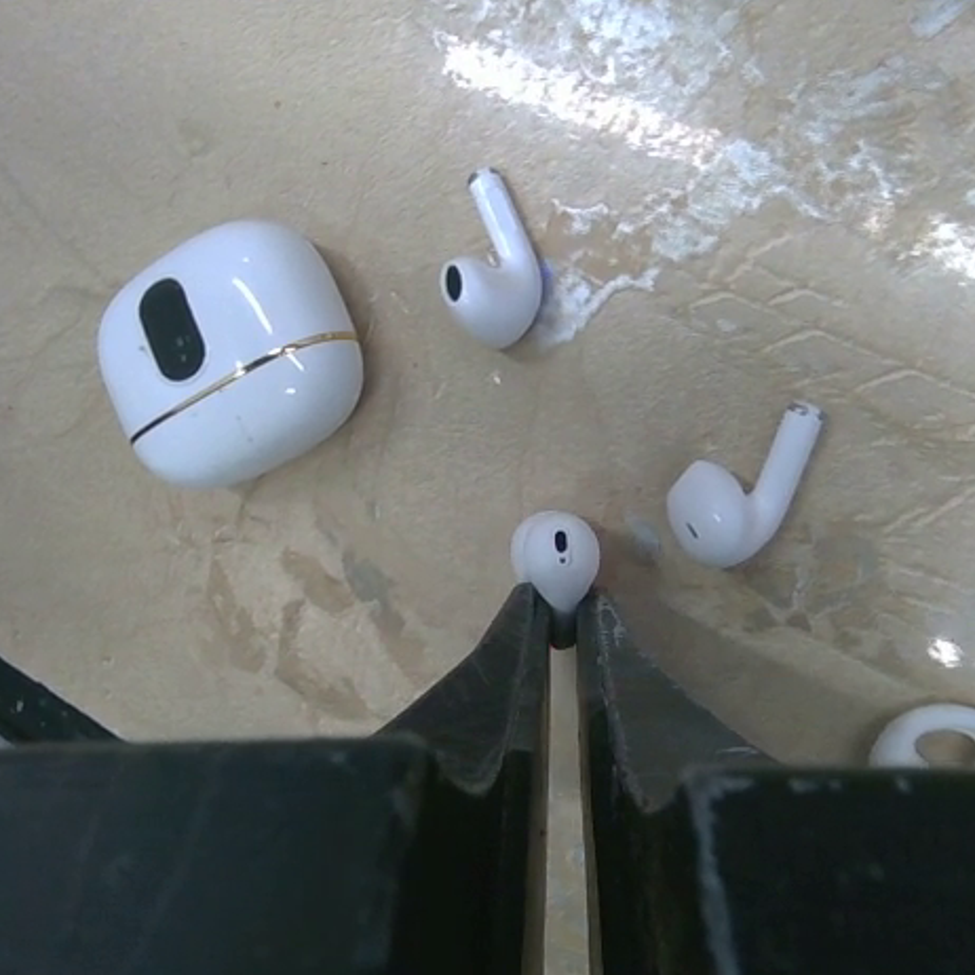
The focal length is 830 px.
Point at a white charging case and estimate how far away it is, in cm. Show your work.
Position in the image: (231, 364)
Endpoints: (175, 249), (282, 462)
Apparent size = sqrt((282 - 175)**2 + (462 - 249)**2) = 238 px
Actual size ~ 4.3 cm
Distance from the camera = focal length * actual size / apparent size = 830 * 4.3 / 238 = 15.0 cm
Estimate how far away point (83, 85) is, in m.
0.180
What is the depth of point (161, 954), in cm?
2.9
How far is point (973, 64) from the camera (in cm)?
12.4
